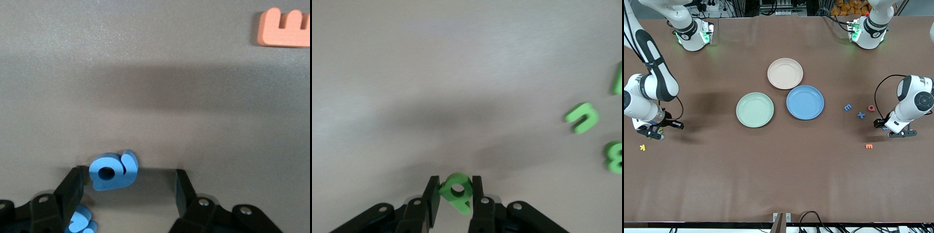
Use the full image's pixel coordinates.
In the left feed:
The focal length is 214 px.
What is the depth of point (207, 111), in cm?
14.1
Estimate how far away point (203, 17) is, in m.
0.13
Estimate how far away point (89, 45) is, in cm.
13.7
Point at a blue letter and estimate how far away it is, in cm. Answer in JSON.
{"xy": [114, 169], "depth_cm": 14.4}
